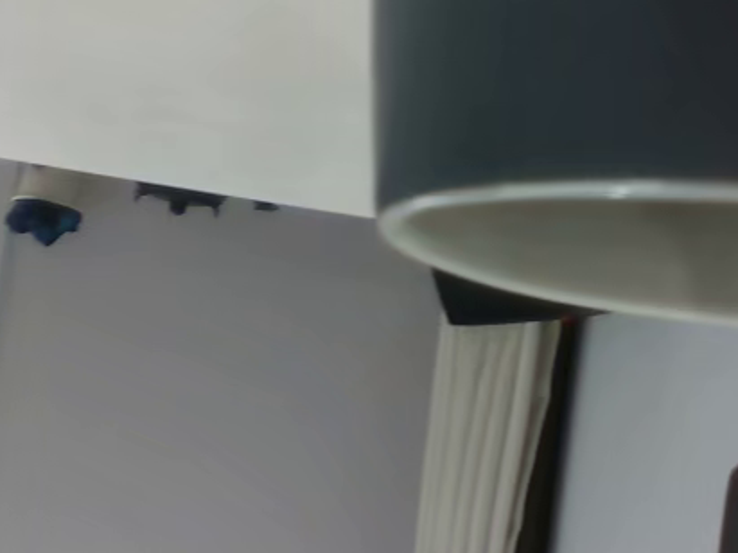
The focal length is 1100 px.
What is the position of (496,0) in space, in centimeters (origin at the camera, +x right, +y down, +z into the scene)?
(1.0, -2.2, 8.8)

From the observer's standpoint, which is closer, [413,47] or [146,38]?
[413,47]

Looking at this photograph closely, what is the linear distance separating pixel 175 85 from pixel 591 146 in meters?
0.377

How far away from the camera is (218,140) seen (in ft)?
1.732

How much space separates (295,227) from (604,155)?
4.945ft

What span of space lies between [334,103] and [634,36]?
1.166 feet

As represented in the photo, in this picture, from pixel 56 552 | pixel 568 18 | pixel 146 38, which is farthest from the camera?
pixel 56 552

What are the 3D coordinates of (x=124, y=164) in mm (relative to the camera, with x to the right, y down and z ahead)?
(-135, -62, 622)

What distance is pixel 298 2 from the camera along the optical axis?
0.328 meters

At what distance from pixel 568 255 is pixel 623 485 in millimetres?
951

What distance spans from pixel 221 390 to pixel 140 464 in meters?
0.144

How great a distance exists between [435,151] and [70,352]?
1.478m

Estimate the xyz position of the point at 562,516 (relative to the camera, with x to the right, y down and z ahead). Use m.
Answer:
(0.218, 0.270, 1.224)

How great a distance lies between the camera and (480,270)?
0.445ft

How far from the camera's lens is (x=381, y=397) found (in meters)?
1.571

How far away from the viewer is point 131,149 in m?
0.579

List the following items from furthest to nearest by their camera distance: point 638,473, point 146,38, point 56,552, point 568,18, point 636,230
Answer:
1. point 56,552
2. point 638,473
3. point 146,38
4. point 636,230
5. point 568,18

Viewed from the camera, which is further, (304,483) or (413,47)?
(304,483)

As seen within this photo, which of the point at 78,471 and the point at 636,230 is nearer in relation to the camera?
the point at 636,230

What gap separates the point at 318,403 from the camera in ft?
5.106

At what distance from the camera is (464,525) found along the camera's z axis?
133.4 centimetres

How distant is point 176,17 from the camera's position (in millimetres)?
358

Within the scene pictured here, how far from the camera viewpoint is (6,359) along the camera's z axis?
58.91 inches
